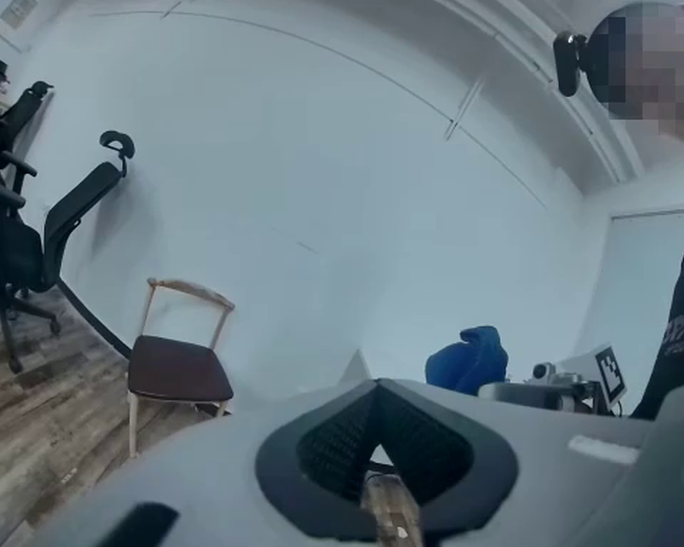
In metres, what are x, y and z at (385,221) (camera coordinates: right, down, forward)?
(0.213, -0.261, 1.037)

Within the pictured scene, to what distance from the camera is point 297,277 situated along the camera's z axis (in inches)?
40.11

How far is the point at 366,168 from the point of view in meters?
1.024

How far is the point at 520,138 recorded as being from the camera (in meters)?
1.092

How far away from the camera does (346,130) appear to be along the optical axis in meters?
1.012

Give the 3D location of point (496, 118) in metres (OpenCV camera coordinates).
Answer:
(1.037, -1.094, 1.075)

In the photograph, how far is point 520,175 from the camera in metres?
1.096

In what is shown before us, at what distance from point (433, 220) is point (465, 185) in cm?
30.9

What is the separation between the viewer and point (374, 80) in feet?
3.317

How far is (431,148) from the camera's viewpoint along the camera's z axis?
3.426 feet

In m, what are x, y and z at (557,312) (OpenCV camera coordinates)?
(1.608, 0.296, 1.137)

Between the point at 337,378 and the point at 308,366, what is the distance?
0.159 meters

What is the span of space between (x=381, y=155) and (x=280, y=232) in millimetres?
646

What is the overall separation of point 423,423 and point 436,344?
116.5 centimetres

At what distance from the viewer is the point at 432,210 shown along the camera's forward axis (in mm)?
1051

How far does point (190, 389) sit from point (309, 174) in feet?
3.452

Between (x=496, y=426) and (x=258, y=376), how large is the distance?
1.183 metres

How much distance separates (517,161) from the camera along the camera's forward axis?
1.092 metres
